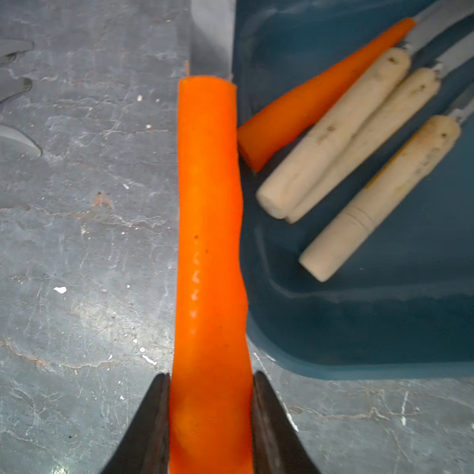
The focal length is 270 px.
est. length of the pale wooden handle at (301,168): 0.130 m.
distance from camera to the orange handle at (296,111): 0.186 m.
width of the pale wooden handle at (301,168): 0.021 m.
